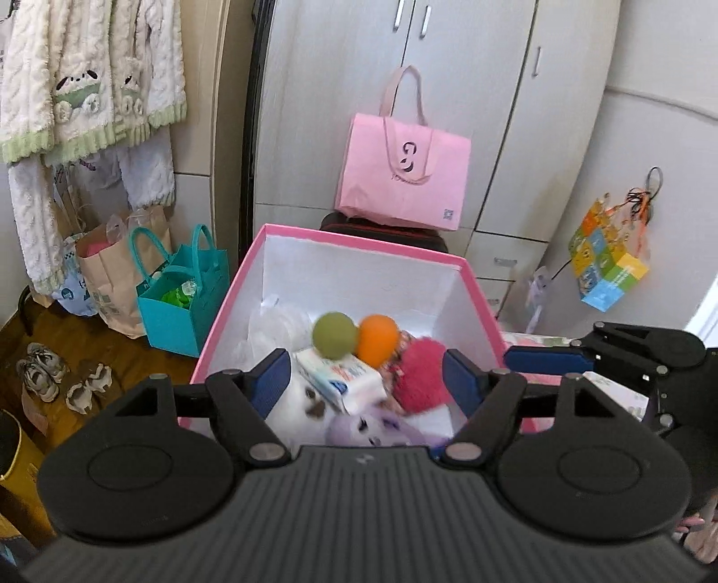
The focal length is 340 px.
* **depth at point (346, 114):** 0.803 meters
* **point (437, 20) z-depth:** 0.662 meters
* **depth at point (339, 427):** 0.234 meters
